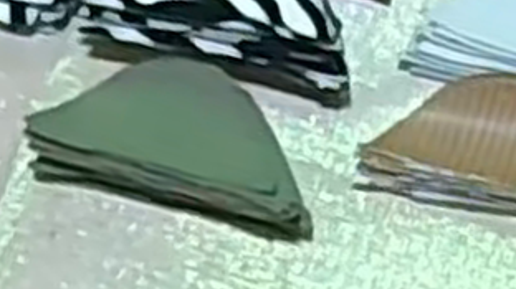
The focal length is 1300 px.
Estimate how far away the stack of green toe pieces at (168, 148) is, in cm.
55.8
